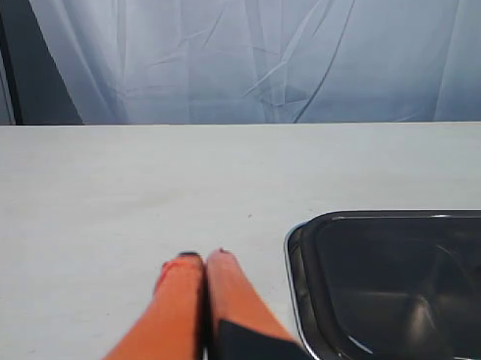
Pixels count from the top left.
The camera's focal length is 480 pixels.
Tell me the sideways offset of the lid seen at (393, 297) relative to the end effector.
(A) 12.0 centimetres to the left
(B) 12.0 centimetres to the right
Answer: B
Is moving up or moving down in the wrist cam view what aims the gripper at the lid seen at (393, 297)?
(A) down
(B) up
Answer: A
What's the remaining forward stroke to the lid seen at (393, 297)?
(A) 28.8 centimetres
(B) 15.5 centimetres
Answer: B
